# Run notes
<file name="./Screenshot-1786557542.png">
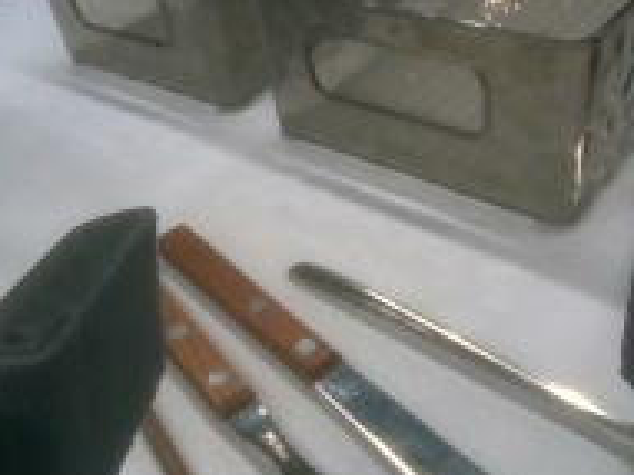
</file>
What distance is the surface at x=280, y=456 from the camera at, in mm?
209 mm.
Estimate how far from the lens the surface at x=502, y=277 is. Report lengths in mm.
255 mm.
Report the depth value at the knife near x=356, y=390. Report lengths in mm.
221 mm.
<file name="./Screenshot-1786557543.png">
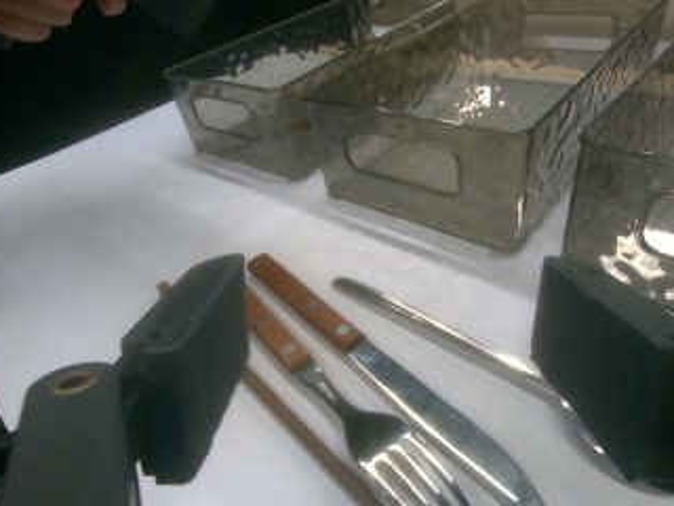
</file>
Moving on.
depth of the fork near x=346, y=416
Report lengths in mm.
195 mm.
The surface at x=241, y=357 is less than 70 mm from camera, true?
No.
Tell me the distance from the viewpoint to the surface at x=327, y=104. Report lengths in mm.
287 mm.
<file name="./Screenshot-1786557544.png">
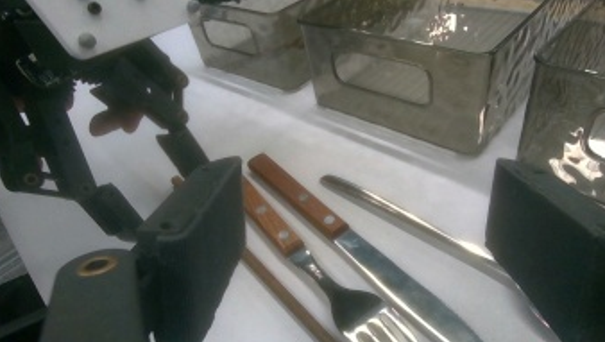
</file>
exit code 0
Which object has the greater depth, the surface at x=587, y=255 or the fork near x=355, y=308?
The fork near x=355, y=308.
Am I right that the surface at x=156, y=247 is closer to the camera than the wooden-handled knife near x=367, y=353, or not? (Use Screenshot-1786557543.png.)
No.
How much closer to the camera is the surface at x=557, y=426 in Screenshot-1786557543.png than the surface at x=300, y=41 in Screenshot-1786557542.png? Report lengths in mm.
116 mm.
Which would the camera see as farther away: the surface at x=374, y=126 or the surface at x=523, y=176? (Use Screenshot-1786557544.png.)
The surface at x=374, y=126.
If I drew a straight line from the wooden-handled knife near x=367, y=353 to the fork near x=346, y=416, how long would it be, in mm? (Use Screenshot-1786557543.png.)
34 mm.
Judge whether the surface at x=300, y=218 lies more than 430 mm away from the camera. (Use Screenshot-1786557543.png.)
No.
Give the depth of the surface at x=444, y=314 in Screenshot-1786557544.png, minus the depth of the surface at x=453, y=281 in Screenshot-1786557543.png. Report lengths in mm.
-76 mm.
